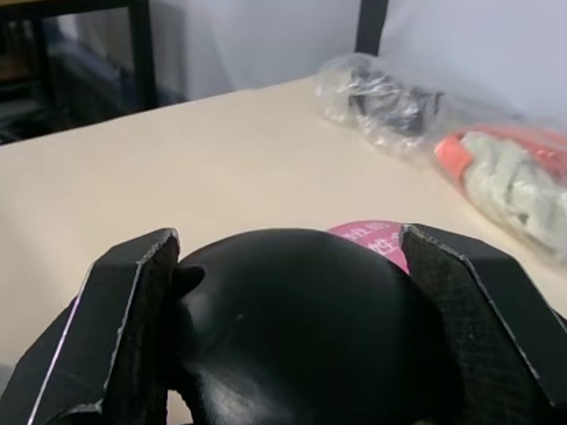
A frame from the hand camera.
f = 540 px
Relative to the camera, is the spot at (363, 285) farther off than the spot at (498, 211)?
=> nope
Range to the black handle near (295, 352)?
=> It's 7.1 cm away.
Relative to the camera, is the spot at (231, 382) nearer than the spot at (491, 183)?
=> yep
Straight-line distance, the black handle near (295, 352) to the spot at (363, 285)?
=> ~1.7 cm
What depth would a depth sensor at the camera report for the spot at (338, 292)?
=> Depth: 8.0 cm.
